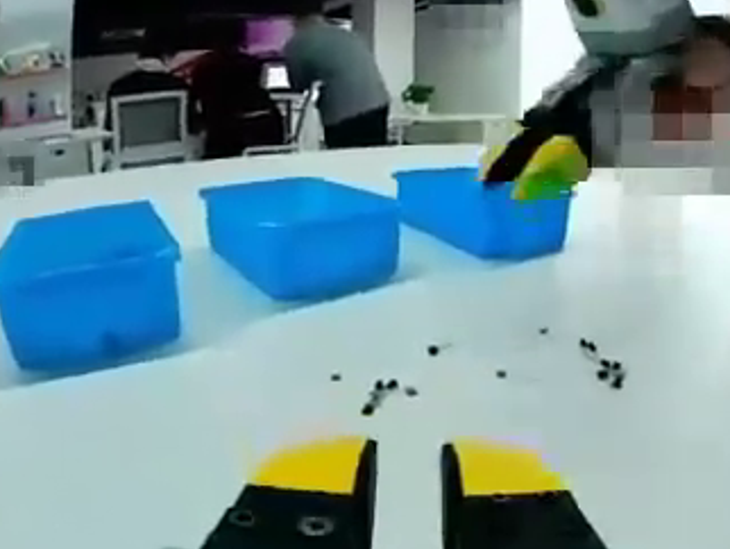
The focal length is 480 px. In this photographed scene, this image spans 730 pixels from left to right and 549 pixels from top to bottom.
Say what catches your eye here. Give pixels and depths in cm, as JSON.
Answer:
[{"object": "white table", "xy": [724, 409], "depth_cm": 17.9}]

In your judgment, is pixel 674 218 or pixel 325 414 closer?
pixel 325 414

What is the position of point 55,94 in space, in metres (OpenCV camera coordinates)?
(-2.494, -1.345, 3.014)

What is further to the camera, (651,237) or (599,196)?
(599,196)

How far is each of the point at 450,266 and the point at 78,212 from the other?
1.038 ft

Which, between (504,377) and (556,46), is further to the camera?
(556,46)

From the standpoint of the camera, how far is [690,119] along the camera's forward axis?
0.232 metres

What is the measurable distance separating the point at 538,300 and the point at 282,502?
272 mm

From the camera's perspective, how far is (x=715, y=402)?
185 millimetres

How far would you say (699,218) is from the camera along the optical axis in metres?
0.537

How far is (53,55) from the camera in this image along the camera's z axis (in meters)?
2.935

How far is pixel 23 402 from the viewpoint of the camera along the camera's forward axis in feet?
0.625

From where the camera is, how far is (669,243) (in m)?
0.434

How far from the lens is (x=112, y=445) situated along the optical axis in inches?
6.86

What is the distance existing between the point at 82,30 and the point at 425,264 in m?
4.918

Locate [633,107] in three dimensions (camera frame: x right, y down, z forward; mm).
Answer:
(157, -95, 235)

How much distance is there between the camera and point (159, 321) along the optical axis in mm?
260

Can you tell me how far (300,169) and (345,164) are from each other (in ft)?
0.336
